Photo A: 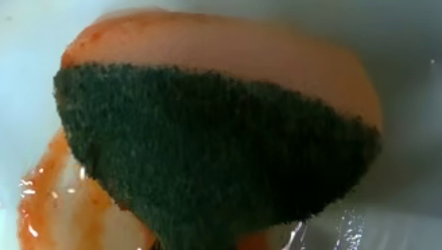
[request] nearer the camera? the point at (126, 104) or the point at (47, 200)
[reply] the point at (126, 104)
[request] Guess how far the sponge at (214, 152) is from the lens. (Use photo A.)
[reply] around 75 millimeters
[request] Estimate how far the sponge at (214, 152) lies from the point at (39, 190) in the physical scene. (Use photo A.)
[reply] around 44 millimeters
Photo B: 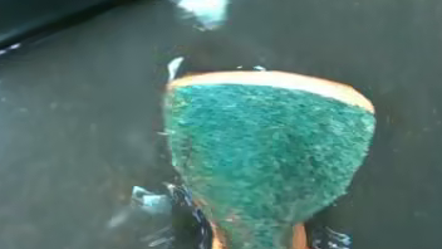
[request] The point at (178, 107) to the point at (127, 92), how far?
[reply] around 34 millimeters
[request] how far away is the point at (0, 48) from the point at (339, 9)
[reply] around 101 millimeters
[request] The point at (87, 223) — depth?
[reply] around 137 millimeters
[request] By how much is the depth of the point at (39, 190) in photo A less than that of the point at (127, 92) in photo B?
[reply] 36 millimeters
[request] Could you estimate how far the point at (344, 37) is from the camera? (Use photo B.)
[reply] around 126 millimeters
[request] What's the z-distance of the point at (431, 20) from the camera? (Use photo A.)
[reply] around 104 millimeters
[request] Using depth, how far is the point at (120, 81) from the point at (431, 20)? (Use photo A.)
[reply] around 75 millimeters
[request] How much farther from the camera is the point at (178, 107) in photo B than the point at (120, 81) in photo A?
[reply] 29 millimeters
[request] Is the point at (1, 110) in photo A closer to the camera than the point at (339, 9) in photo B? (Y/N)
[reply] Y
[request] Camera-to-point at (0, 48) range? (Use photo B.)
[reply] around 128 millimeters
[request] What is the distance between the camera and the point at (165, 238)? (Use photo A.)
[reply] around 76 millimeters
